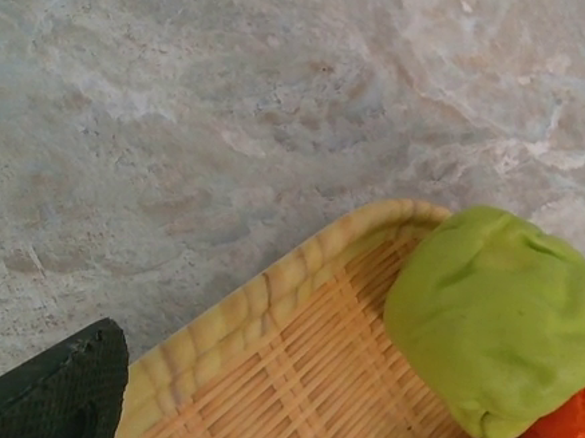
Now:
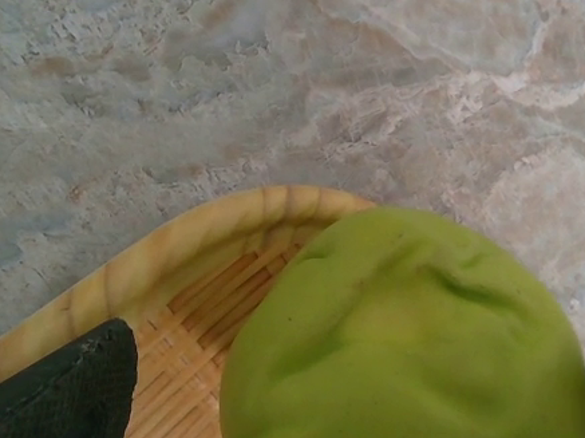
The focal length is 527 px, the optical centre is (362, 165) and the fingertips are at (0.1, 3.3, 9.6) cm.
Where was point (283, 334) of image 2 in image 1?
[440, 265]
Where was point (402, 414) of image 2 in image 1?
[516, 301]
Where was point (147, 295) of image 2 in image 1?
[339, 256]
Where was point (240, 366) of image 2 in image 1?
[411, 287]
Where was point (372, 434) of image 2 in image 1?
[502, 309]
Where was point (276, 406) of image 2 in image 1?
[443, 300]
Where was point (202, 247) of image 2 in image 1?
[368, 230]
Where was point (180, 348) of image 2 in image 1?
[347, 298]
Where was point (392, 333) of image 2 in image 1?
[504, 266]
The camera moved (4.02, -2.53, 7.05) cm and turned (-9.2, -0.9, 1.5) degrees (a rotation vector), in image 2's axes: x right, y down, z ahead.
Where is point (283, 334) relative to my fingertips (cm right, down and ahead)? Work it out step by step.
Match in image 1: (440, 265)
Lens distortion: small
Without the rotation = (440, 265) rotated by (9.2, 0.9, -1.5) degrees = (449, 177)
Disparity in x = 449 − 283 = 166 px
Pixels from centre = 449 − 362 = 87 px
Depth = (focal length × move right − pixels from centre × move ahead) ÷ disparity = (527 × 4.02 − 87 × 7.05) ÷ 166 = (2118.54 − 613.35) ÷ 166 = 1505.19 ÷ 166 = 9.1 cm
Right of the camera = (x − centre x) × depth ÷ focal length = (283 − 362) × 9.1 ÷ 527 = -1.4 cm
Down from the camera = (y − centre y) × depth ÷ focal length = (334 − 165) × 9.1 ÷ 527 = 2.9 cm
From the fingertips = (right, down, depth) − fingertips = (-1.4, 2.9, 9.1) − (0.1, 3.3, 9.6) = (-1.5, -0.4, -0.5) cm
Between the fingers? yes
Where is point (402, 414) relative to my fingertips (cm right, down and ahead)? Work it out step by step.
Match in image 1: (516, 301)
Lens distortion: small
Without the rotation = (516, 301) rotated by (9.2, 0.9, -1.5) degrees = (523, 210)
Disparity in y = 210 − 414 = -204 px
Pixels from centre = 210 − 165 = 45 px
Depth = (focal length × move down − pixels from centre × move ahead) ÷ disparity = (527 × (-2.53) − 45 × 7.05) ÷ (-204) = (-1333.31 − 317.25) ÷ (-204) = -1650.56 ÷ (-204) = 8.1 cm
Right of the camera = (x − centre x) × depth ÷ focal length = (402 − 362) × 8.1 ÷ 527 = 0.6 cm
Down from the camera = (y − centre y) × depth ÷ focal length = (414 − 165) × 8.1 ÷ 527 = 3.8 cm
From the fingertips = (right, down, depth) − fingertips = (0.6, 3.8, 8.1) − (0.1, 3.3, 9.6) = (0.5, 0.5, -1.5) cm
Between the fingers? yes
